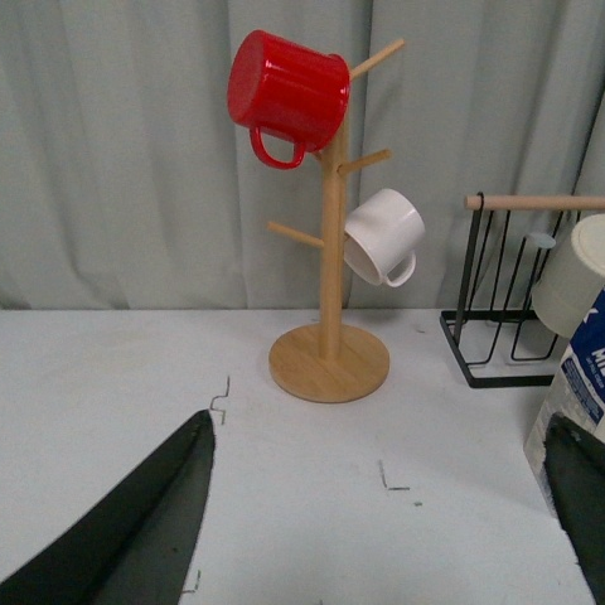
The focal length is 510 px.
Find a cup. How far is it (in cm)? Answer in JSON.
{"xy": [289, 88], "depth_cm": 34.2}
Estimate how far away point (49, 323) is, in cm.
59.7
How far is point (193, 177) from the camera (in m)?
0.510
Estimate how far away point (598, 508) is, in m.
0.082
